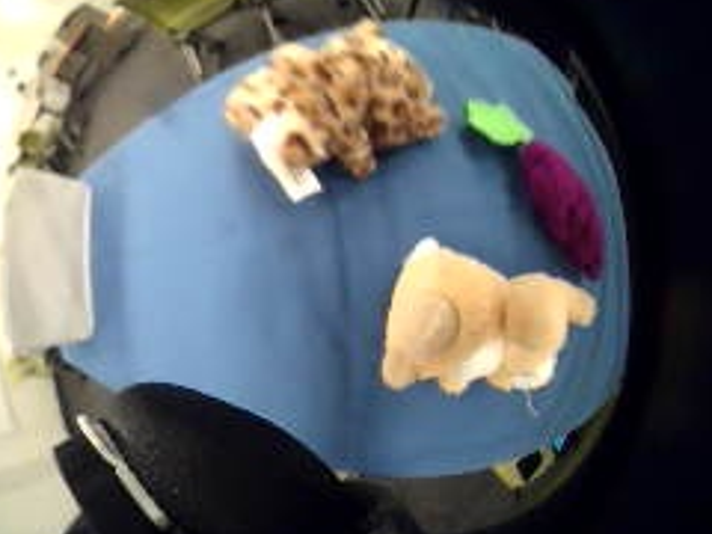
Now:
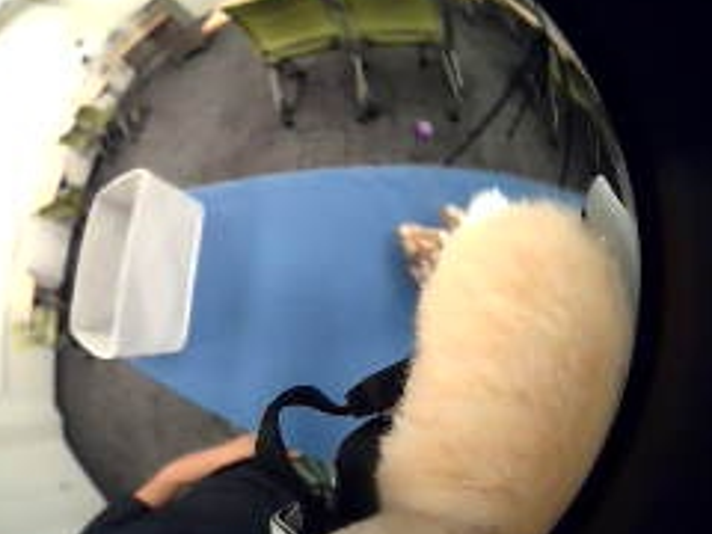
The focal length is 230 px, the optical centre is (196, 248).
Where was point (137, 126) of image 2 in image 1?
[80, 138]
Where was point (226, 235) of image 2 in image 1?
[107, 205]
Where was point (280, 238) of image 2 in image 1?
[144, 188]
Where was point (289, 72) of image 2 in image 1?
[206, 46]
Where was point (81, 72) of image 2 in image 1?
[19, 100]
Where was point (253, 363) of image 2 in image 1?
[142, 332]
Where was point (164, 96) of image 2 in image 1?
[100, 102]
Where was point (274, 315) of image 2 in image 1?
[149, 273]
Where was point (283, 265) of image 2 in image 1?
[149, 215]
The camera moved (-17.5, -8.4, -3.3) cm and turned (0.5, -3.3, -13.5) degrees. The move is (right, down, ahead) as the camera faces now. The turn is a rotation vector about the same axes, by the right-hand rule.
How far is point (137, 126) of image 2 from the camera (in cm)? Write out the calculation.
In image 1: (80, 138)
Lens distortion: too large to triangulate
Depth by eye ≈ 234.1 cm
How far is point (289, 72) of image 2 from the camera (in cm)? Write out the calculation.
In image 1: (206, 46)
Lens distortion: too large to triangulate
Depth by eye ≈ 126.6 cm
